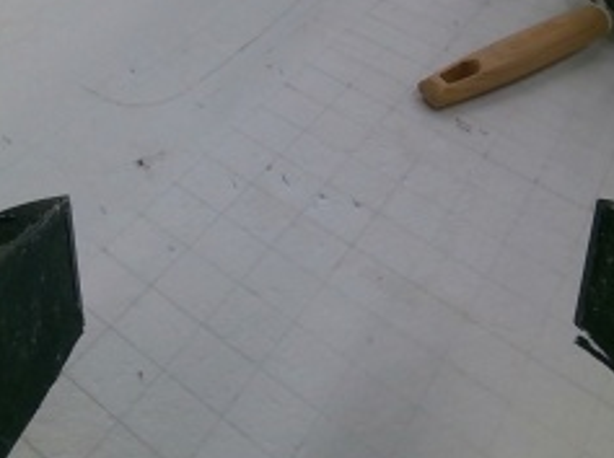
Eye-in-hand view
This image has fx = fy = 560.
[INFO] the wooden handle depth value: 27.3 cm.
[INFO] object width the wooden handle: 2.2 cm.
